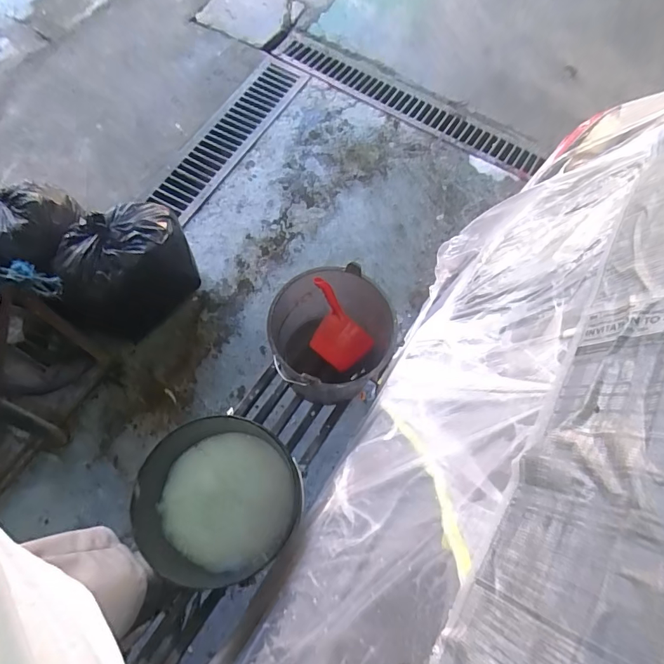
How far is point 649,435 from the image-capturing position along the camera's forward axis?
0.43m

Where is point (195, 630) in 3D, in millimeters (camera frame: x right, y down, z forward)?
(-325, 712, 1064)

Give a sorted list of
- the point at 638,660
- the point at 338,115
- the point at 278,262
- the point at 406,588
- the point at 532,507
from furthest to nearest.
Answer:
the point at 338,115, the point at 278,262, the point at 406,588, the point at 532,507, the point at 638,660

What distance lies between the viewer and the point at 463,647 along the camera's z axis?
17.12 inches

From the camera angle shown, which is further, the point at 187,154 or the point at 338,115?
the point at 338,115

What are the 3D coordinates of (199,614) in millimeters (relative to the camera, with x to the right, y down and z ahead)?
(-322, 688, 1085)

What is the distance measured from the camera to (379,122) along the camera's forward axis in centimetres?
264.8

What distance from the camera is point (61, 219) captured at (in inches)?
70.02

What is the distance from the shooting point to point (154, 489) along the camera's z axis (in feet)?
2.82

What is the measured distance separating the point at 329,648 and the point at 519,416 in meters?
0.41

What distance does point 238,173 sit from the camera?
7.885 feet

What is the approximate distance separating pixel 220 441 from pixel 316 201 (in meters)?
1.62

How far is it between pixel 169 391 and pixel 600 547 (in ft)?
5.90

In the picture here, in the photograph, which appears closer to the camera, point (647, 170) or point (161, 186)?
point (647, 170)

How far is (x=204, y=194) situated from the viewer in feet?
7.62

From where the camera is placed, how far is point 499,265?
0.92 meters

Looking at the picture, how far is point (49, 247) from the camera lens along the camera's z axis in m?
1.70

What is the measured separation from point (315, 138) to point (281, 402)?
1.75 m

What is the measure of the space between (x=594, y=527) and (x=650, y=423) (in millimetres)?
116

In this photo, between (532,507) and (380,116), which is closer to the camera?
(532,507)

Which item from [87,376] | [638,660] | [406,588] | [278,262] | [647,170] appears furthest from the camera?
[278,262]

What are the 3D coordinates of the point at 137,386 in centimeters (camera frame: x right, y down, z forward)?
(-85.0, 24.0, 195.0)

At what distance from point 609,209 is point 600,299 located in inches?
8.42
